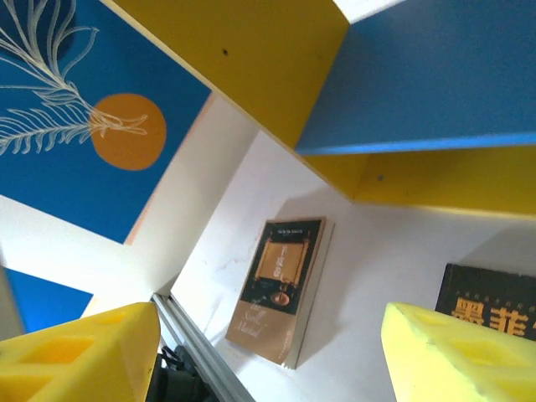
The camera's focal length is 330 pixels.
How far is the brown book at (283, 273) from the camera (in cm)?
47.6
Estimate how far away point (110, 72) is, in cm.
66.2
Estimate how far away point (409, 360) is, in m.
0.08
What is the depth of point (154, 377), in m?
0.46
